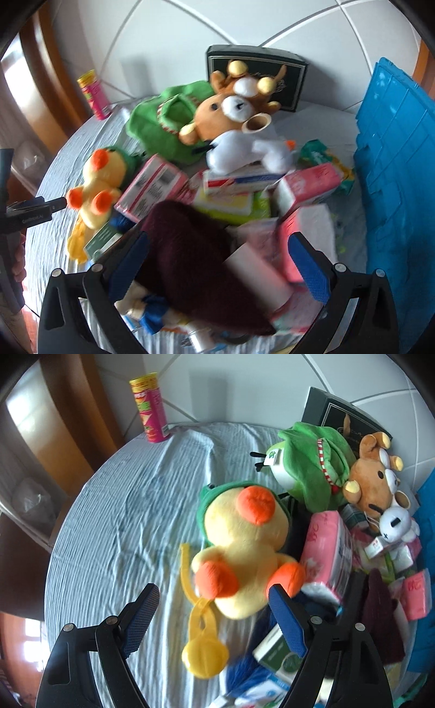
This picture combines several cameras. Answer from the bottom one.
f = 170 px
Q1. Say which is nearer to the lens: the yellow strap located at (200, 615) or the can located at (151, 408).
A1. Closer: the yellow strap

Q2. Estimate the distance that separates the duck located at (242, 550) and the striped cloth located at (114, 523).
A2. 10.1 in

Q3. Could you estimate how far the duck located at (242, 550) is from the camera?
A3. Roughly 6.9 in from the viewpoint.

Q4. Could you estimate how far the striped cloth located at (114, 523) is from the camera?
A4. It's about 11.3 in away.

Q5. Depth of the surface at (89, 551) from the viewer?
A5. 10.4 in from the camera.

